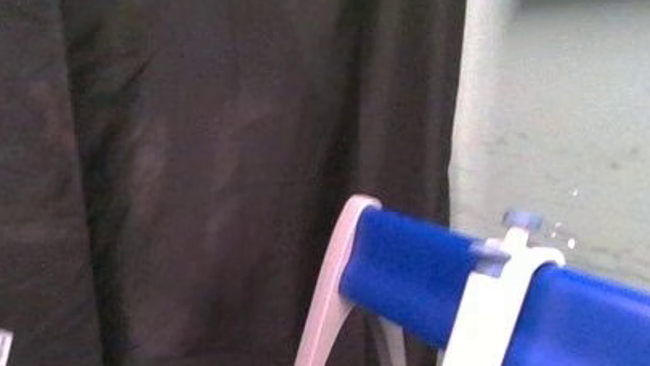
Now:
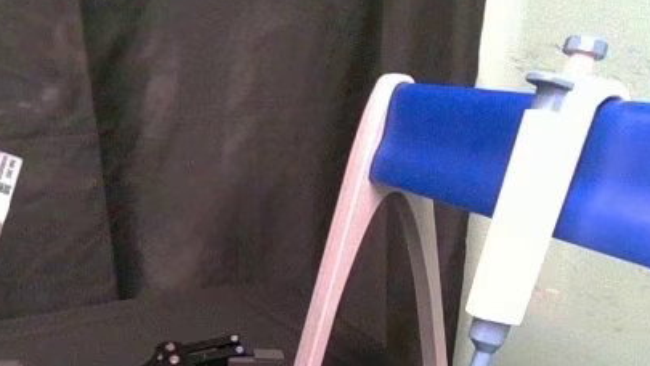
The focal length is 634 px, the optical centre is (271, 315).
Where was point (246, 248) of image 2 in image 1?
[228, 320]
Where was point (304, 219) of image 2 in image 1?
[284, 292]
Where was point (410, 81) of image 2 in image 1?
[376, 205]
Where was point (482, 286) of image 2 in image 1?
out of view
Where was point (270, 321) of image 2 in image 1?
out of view
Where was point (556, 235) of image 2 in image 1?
out of view
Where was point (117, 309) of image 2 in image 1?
out of view
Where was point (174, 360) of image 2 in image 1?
out of view
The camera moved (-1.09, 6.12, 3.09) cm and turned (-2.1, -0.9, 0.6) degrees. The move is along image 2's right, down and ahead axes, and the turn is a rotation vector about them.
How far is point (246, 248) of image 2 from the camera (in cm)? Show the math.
In image 1: (228, 320)
Lens distortion: small
Without the rotation = (228, 320) rotated by (2.1, 0.9, -0.6) degrees = (238, 297)
Shift in y = 297 - 248 = 49 px
Pixels from centre = 297 - 315 = -18 px
Depth = (focal length · move down - pixels from centre · move ahead) / shift = (634 · 6.12 - (-18) · 3.09) / 49 = (3880.08 - (-55.62)) / 49 = 3935.7 / 49 = 80.3 cm
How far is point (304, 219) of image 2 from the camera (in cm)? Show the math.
In image 1: (284, 292)
Lens distortion: small
Without the rotation = (284, 292) rotated by (2.1, 0.9, -0.6) degrees = (294, 268)
Shift in y = 268 - 219 = 49 px
Pixels from centre = 268 - 315 = -47 px
Depth = (focal length · move down - pixels from centre · move ahead) / shift = (634 · 6.12 - (-47) · 3.09) / 49 = (3880.08 - (-145.23)) / 49 = 4025.31 / 49 = 82.1 cm
